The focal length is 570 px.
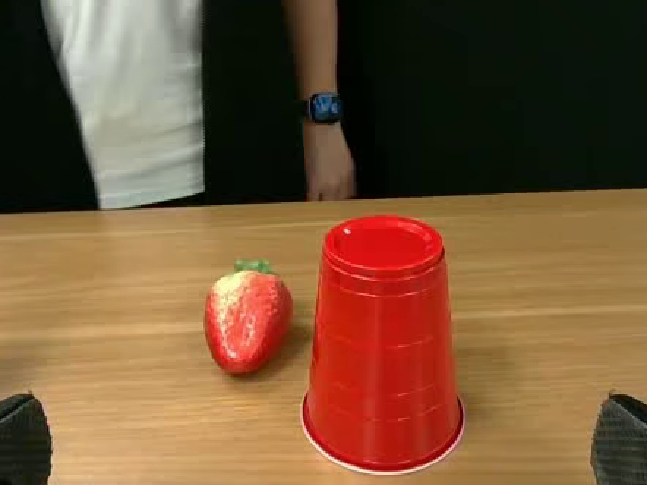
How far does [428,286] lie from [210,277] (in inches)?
10.73

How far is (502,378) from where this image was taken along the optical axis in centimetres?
37.1

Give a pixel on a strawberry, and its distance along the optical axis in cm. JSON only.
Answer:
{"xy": [248, 318], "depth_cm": 37.0}

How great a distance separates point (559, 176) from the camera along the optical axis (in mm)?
839

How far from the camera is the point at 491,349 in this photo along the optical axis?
1.307 ft

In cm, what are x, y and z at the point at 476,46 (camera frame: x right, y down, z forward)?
(20.0, -25.7, 73.4)

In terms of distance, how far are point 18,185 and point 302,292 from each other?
1.370 ft

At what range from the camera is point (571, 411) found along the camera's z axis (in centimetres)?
34.4

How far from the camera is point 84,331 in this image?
0.436 metres

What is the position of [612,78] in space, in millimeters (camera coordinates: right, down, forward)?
(399, -227, 773)

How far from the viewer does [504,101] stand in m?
0.771

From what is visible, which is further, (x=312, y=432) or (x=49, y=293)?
(x=49, y=293)

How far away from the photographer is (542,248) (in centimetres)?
52.8

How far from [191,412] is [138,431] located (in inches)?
1.27

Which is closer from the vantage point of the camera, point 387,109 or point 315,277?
point 315,277

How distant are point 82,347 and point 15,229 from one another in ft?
0.879

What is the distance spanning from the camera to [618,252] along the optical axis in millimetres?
513
